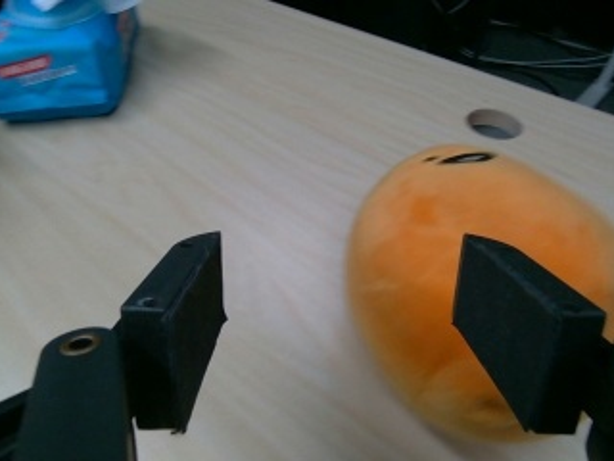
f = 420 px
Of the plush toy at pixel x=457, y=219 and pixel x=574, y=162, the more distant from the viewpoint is pixel x=574, y=162.
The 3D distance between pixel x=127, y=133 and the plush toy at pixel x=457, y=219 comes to 31.2 centimeters.
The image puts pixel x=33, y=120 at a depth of 37.5 centimeters.
